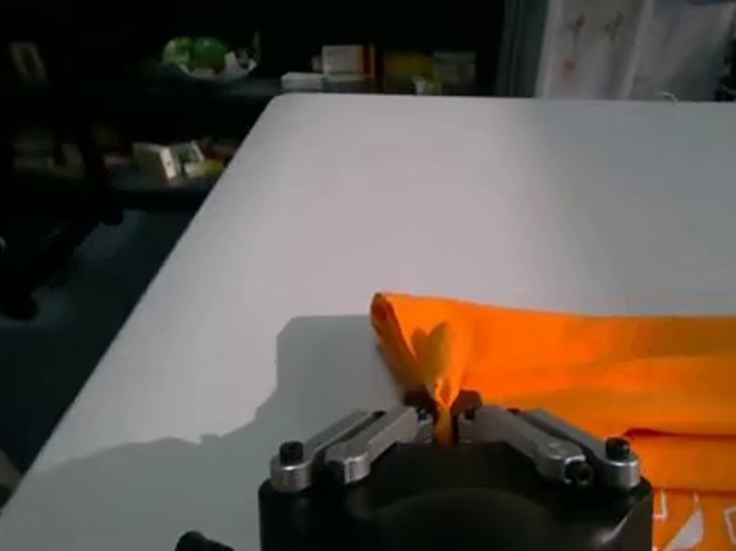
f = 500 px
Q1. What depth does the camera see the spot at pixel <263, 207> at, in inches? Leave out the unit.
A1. 16.1

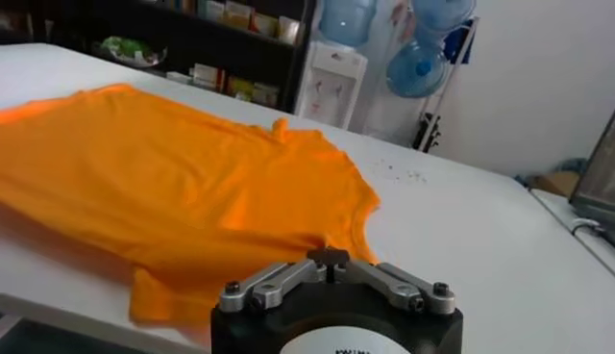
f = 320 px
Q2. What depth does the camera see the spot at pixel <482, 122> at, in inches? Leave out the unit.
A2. 76.4

